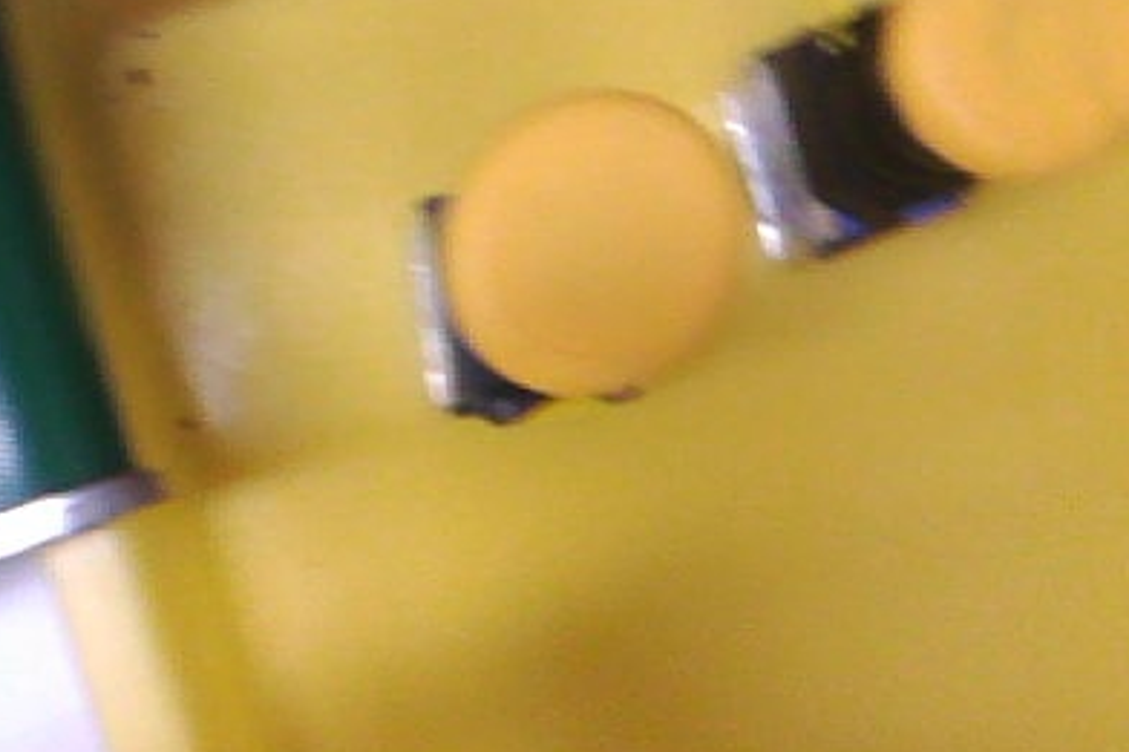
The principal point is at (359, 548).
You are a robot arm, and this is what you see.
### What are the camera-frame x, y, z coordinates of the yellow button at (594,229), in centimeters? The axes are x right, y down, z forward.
(2.9, -3.9, 17.5)

